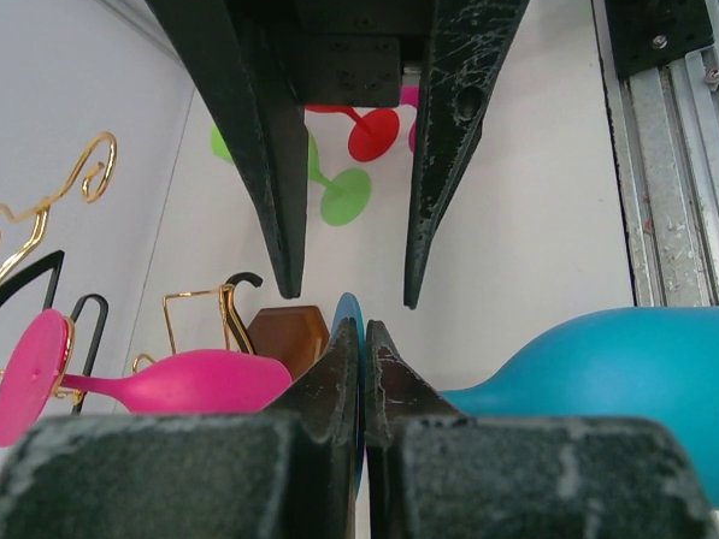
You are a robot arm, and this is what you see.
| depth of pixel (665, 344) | 0.16 meters |
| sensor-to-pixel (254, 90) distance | 0.13 meters |
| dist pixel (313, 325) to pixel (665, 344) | 0.38 meters |
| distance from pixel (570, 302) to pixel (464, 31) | 0.31 meters |
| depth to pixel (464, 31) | 0.11 meters |
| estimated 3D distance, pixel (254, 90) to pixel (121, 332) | 0.76 meters |
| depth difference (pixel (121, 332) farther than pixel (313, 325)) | 0.26 meters |
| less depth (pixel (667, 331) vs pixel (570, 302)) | Pixel (667, 331) |
